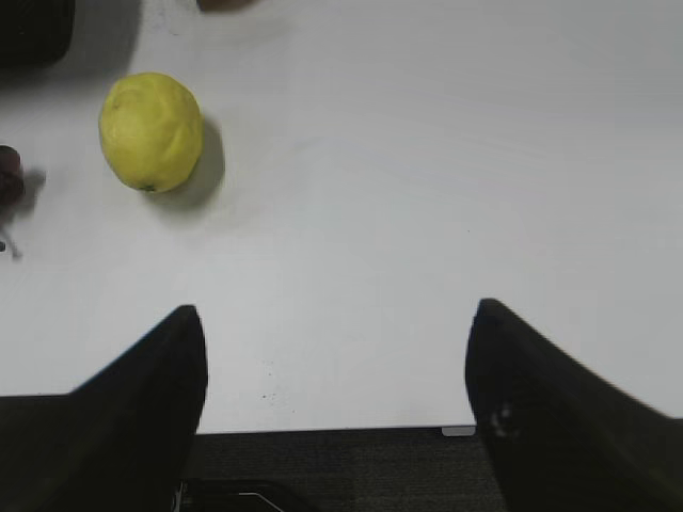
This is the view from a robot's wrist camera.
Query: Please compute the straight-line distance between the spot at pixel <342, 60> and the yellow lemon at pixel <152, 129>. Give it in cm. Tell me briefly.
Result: About 15.8cm apart.
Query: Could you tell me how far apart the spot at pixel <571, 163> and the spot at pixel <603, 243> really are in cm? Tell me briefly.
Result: Just about 5.9cm.
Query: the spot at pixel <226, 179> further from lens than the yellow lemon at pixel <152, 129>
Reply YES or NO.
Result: YES
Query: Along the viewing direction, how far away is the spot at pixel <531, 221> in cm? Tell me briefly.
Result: About 33.6cm from the camera.
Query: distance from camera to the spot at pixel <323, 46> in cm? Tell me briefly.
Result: Somewhere near 41.3cm.
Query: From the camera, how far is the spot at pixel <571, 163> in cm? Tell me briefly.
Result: Somewhere near 34.9cm.
